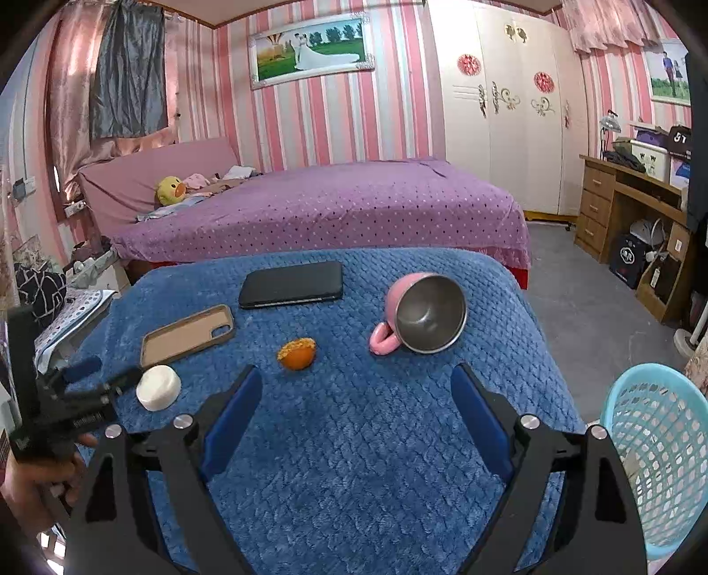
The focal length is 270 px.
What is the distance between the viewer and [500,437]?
0.065 m

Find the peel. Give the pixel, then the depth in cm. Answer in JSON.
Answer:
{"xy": [297, 353], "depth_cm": 26.2}

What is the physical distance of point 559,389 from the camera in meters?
0.194

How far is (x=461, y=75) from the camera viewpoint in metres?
1.563

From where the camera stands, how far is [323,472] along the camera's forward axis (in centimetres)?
17.0

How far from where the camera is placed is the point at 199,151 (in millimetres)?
2025

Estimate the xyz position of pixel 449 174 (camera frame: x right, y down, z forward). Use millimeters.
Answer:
(499, -615, 1289)

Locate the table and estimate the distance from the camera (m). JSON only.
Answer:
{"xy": [376, 465], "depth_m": 0.172}

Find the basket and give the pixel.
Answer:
[655, 451]

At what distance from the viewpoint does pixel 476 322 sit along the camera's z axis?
0.941 feet

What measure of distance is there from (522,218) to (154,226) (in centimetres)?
172.4

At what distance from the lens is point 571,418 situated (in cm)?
16.6

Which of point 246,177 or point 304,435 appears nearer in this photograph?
point 304,435

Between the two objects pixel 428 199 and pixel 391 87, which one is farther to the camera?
pixel 391 87

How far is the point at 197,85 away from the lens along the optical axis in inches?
71.96

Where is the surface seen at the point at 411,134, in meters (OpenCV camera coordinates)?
(0.567, -1.585, 2.398)

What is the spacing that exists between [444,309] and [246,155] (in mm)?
3091

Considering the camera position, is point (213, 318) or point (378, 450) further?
point (213, 318)

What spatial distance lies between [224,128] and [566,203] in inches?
145.46

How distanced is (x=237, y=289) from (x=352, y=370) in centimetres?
24.7
